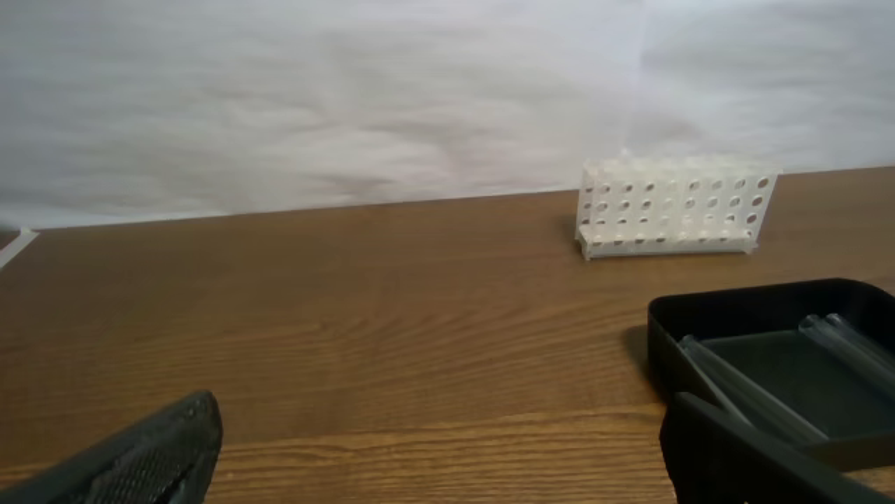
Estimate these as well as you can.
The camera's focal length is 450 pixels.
> The white rack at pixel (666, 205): how far in front of the fingers, along the direction the hand points? Reply in plain English.
The white rack is 36.4cm ahead.
> How should I move, left or right, to get my gripper in line with the white rack? Reply in plain English.
Right, I think.
